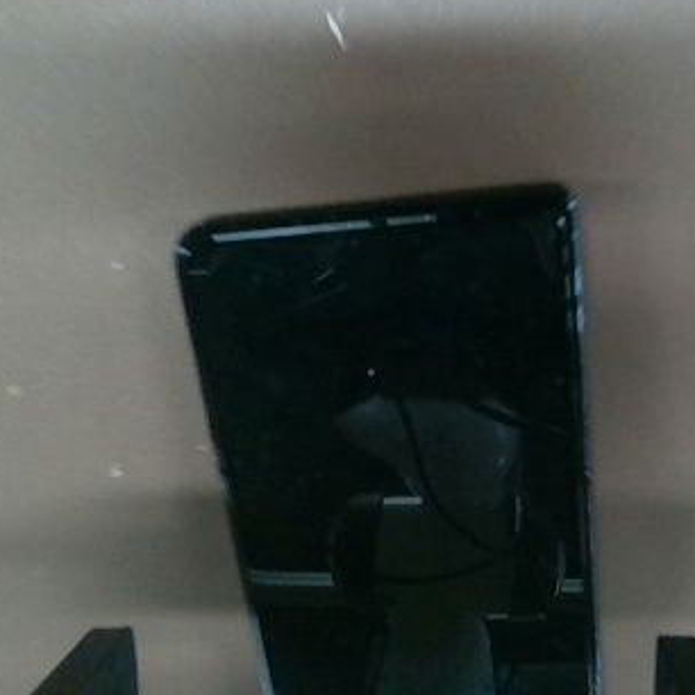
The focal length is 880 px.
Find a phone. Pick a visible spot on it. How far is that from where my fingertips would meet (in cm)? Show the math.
Where the fingertips would meet: pixel (404, 655), depth ≈ 16.4 cm
Phone: pixel (389, 348), depth ≈ 15.4 cm
Ahead = object depth − fingertip depth = 15.4 − 16.4 = -1.0 cm
Right of the fingertips ≈ -0.2 cm
Down from the fingertips ≈ -5.7 cm
Straight-line distance = √(ahead² + right² + down²) = √((-1.0)² + (-0.2)² + (-5.7)²) = 5.8 cm
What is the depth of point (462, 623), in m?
0.171
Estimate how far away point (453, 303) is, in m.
0.152
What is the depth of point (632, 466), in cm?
17.9
